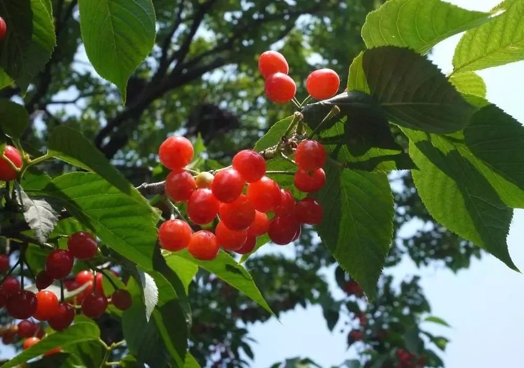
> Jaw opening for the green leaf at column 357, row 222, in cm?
4.7 centimeters
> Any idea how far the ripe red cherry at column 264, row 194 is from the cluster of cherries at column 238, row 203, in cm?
1.5 centimeters
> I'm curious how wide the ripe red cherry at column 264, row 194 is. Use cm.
1.9 centimeters
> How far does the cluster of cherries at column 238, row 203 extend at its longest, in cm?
9.5 centimeters
